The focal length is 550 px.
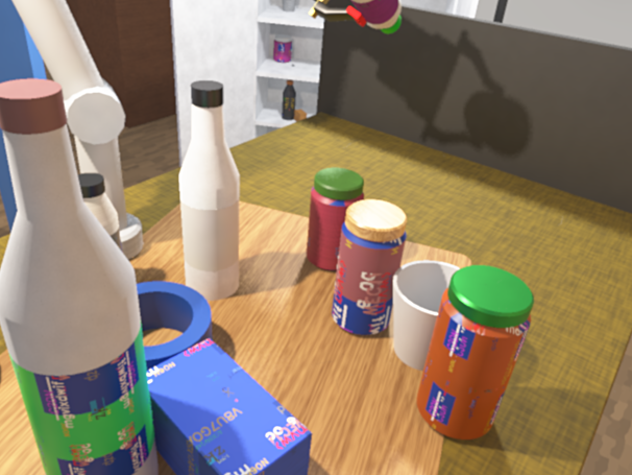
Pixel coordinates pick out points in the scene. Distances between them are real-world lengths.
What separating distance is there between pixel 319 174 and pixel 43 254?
0.387 metres

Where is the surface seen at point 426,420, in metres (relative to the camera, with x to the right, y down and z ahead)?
(0.096, 0.159, 0.478)

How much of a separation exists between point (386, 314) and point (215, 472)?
0.258 m

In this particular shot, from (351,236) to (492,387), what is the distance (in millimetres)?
181

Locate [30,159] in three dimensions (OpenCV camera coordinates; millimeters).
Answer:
(-136, -37, 259)

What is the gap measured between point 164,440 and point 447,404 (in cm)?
22.8

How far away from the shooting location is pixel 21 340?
29.3 centimetres

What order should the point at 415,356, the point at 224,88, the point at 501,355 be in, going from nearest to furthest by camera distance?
the point at 501,355 → the point at 415,356 → the point at 224,88

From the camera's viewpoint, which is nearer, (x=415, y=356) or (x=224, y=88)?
(x=415, y=356)

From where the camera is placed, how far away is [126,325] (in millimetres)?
319

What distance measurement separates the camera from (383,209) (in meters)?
0.533

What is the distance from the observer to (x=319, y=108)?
1.142 m

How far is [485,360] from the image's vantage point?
416mm

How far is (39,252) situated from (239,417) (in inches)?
7.52

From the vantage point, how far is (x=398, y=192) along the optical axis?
33.80 inches

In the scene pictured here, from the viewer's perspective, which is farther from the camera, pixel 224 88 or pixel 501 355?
pixel 224 88

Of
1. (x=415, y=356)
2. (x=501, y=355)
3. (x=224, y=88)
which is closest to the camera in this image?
(x=501, y=355)

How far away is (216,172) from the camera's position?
0.527 meters

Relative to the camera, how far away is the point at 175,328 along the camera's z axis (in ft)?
1.824

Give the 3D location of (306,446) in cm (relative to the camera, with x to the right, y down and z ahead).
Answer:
(-0.7, 15.0, 39.3)

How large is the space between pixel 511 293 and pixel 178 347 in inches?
10.94

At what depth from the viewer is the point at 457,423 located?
0.456 m
